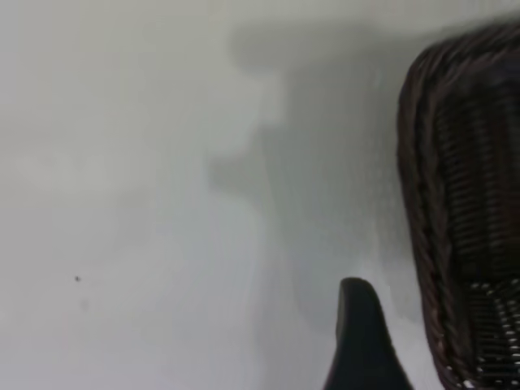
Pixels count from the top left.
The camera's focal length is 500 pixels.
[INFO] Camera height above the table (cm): 35
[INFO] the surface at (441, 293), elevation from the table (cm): 10
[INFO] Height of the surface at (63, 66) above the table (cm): 0
